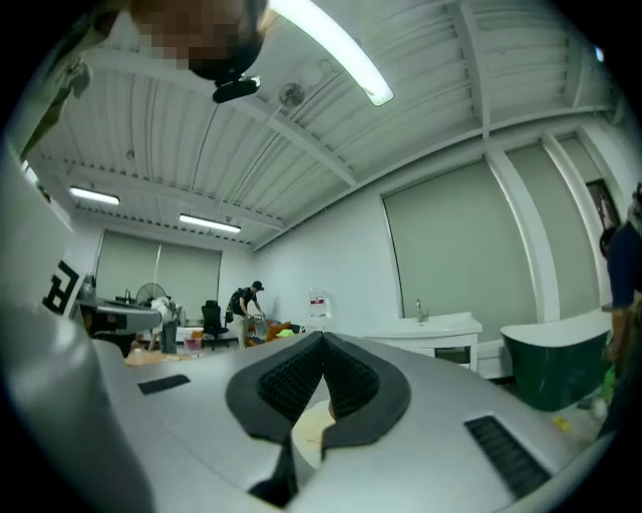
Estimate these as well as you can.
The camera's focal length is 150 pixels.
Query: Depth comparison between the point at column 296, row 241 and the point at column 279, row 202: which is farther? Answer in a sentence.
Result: Of the point at column 296, row 241 and the point at column 279, row 202, the one farther from the camera is the point at column 296, row 241.
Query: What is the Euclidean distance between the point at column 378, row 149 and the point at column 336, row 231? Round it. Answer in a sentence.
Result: Between the point at column 378, row 149 and the point at column 336, row 231, the distance is 1.3 m.
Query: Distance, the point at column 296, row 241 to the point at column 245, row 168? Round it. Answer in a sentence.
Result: The direct distance between the point at column 296, row 241 and the point at column 245, row 168 works out to 1.7 m.
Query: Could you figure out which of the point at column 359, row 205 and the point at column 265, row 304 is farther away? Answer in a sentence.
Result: When the point at column 359, row 205 and the point at column 265, row 304 are compared by camera distance, the farther is the point at column 265, row 304.
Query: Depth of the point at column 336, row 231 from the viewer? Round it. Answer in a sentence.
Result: From the viewpoint of this photo, the point at column 336, row 231 is 2.4 m away.
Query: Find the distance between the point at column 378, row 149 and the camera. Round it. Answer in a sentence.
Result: From the lens, the point at column 378, row 149 is about 1.6 m away.
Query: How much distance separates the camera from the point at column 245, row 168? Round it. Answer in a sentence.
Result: The distance from the camera to the point at column 245, row 168 is 1.7 m.
